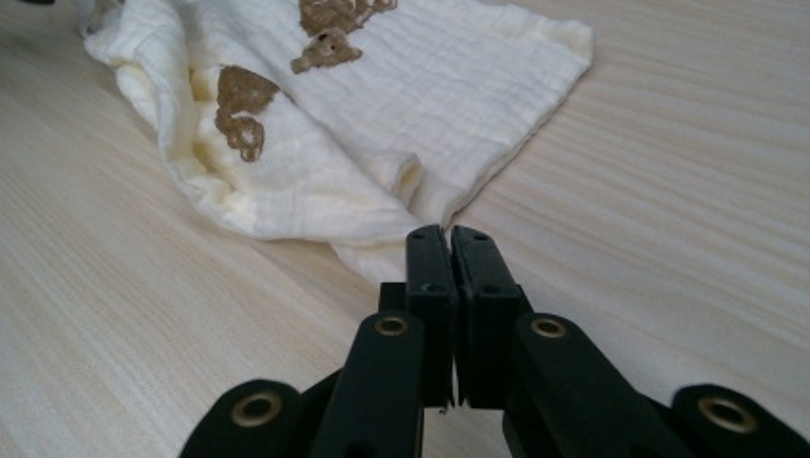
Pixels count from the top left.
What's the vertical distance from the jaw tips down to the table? 34 millimetres.
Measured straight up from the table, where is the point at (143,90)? 18 millimetres.
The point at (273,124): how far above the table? 21 millimetres.
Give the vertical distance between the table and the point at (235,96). 22 millimetres.
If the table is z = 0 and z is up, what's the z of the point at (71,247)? 0 millimetres.
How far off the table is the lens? 135 millimetres.
